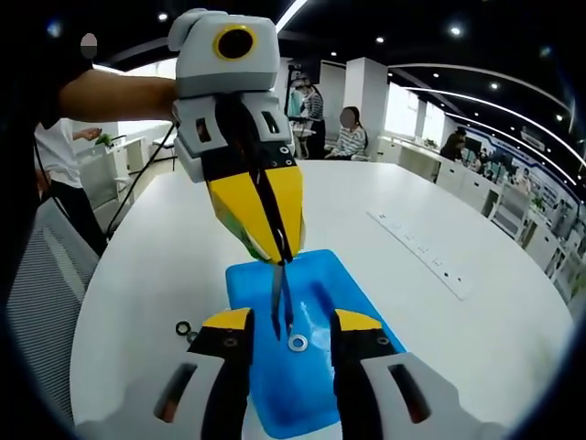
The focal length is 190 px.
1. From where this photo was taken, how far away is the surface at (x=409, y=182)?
~2.3 ft
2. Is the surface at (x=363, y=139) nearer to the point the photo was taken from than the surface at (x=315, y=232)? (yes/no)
no
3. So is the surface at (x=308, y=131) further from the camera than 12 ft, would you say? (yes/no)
no
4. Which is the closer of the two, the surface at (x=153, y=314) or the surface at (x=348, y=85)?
the surface at (x=153, y=314)
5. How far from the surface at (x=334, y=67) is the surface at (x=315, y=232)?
~15.9 ft
